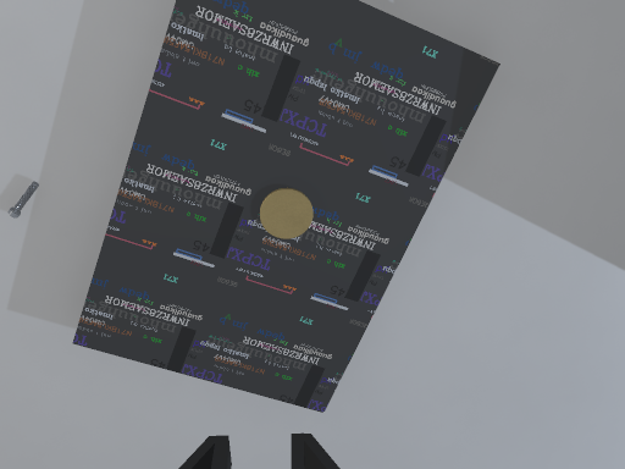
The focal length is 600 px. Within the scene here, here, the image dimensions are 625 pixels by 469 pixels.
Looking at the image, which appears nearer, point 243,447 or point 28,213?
point 28,213

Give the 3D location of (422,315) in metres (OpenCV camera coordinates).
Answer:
(0.055, 0.040, 0.296)

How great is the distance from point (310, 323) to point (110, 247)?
94mm

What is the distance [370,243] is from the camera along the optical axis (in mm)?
262

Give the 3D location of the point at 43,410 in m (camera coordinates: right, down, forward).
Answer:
(-0.135, 0.089, 0.300)

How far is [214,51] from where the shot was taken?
225 mm

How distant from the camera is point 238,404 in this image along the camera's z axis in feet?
1.01

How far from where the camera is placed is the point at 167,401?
304mm

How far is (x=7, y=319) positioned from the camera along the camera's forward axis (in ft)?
0.91

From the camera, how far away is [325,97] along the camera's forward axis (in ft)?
0.77

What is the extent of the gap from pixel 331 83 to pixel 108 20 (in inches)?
3.53

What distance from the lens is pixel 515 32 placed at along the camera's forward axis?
0.24 m

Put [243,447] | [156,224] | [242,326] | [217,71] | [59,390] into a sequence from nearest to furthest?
[217,71] < [156,224] < [242,326] < [59,390] < [243,447]

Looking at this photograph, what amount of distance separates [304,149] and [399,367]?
13.0cm

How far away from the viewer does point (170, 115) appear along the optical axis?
0.23 m

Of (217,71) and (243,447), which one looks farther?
(243,447)

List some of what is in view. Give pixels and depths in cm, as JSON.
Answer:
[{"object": "book", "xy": [249, 137], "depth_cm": 23.9}, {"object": "coin", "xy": [286, 213], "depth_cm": 25.1}, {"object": "bolt", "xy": [23, 200], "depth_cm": 25.3}]

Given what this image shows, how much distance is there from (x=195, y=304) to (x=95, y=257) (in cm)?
5.0
